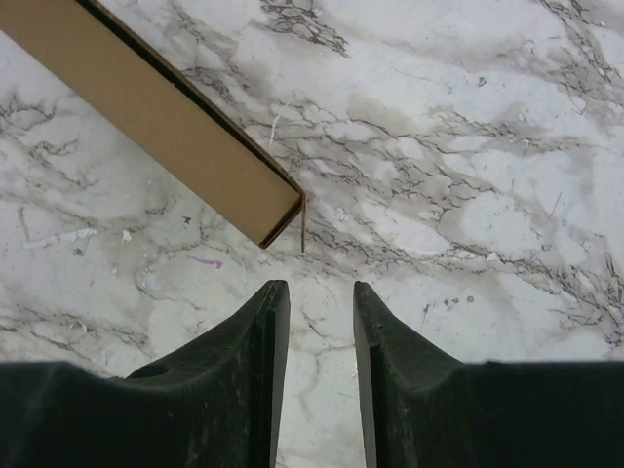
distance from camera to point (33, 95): 0.312m
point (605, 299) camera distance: 0.325m
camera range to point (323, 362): 0.328m
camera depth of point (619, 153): 0.316m
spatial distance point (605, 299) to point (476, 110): 0.185m
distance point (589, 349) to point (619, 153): 0.158m
